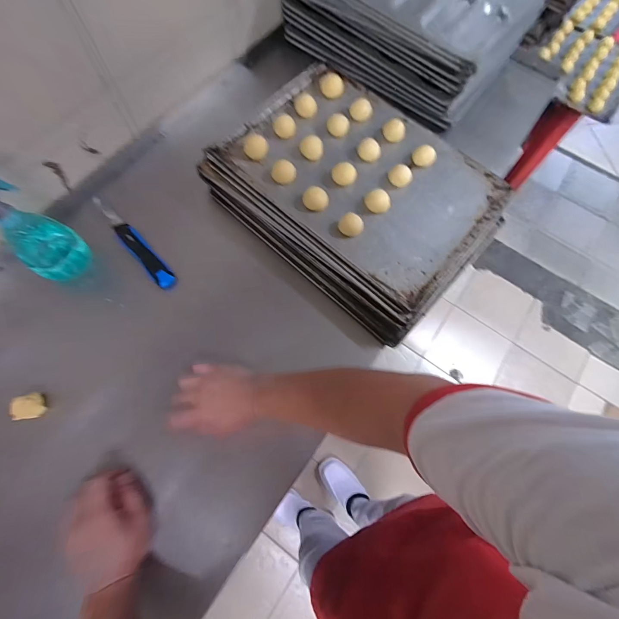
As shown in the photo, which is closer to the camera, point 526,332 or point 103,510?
point 103,510

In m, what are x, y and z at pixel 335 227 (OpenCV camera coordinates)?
(0.044, -0.137, 0.542)

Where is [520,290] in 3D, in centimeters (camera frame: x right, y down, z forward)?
(97.8, -8.7, 149.3)

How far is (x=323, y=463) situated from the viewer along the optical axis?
1231 mm

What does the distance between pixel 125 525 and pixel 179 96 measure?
0.749m

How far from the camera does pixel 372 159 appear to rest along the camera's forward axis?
599mm

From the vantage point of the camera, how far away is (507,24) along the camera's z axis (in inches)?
23.85

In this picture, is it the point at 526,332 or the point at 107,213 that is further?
the point at 526,332

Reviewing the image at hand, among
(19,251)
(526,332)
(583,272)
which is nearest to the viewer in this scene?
(19,251)

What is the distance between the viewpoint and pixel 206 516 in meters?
0.447

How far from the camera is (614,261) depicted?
1769 millimetres

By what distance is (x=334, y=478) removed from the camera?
1187mm

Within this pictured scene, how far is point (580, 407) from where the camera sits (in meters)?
1.390

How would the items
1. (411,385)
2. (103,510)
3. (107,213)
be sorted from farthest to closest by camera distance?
1. (107,213)
2. (103,510)
3. (411,385)

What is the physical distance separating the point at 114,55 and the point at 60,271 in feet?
1.179

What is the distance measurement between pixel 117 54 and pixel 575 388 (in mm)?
1820

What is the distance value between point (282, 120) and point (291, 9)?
0.340 meters

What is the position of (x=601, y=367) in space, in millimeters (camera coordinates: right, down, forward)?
(1270, 252, 1401)

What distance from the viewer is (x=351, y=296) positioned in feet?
1.774

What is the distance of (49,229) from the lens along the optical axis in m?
0.509

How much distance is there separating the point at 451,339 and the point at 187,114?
1.344m

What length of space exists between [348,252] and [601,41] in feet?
4.582
